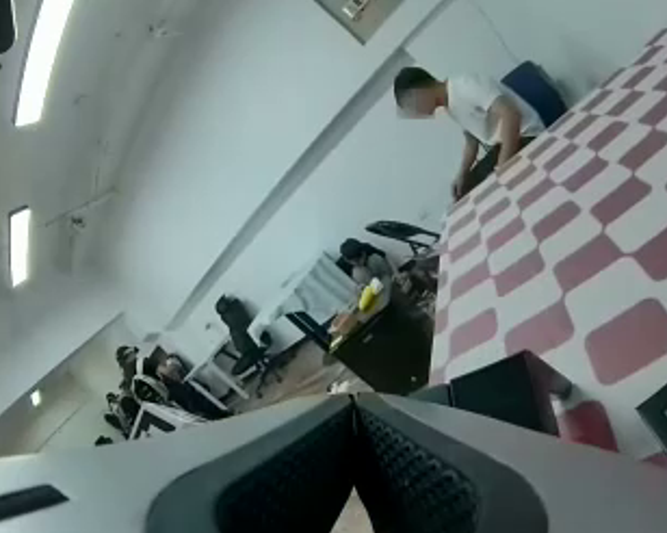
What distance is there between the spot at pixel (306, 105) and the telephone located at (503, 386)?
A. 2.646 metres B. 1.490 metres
A.
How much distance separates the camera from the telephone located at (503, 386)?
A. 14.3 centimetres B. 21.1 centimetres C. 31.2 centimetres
B.
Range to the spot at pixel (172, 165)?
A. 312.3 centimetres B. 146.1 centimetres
A.
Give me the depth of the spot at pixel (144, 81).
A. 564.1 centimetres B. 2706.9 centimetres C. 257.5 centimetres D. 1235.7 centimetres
C.
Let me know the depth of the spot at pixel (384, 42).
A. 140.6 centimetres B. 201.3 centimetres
B.
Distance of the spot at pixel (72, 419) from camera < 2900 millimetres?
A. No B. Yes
A.
